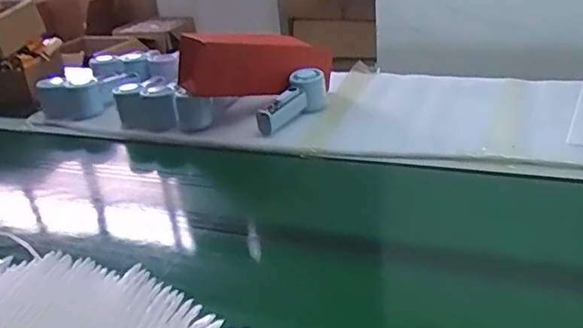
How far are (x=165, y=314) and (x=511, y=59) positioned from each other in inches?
45.77

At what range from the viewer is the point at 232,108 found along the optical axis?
0.996 m

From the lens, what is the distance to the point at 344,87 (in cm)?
104.7

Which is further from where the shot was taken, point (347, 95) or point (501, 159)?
point (347, 95)

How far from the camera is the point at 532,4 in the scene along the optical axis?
1.270 metres

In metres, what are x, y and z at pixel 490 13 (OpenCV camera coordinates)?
(0.459, -0.346, 1.310)

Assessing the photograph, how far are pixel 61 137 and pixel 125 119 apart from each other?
14.2cm

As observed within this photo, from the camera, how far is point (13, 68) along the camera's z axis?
1150mm

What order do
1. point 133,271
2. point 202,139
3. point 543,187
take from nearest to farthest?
point 133,271 < point 202,139 < point 543,187

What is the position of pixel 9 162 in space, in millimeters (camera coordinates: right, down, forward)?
(-501, -3, 1050)

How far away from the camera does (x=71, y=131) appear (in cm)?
104.6

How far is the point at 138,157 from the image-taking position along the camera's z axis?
3.165ft

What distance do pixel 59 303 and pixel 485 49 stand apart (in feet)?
3.895

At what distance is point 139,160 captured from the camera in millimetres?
968

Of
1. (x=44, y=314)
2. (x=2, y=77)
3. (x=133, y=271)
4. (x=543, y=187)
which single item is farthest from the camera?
(x=2, y=77)

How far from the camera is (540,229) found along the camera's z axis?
3.408ft

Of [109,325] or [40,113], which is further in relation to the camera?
[40,113]

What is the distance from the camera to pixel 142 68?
3.741 feet

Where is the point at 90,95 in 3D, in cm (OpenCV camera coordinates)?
(-35.6, -12.2, 104.2)

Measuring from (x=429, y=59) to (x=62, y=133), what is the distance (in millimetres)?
839

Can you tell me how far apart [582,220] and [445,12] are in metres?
0.583

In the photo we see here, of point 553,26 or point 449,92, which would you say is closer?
point 449,92

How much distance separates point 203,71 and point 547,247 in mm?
692
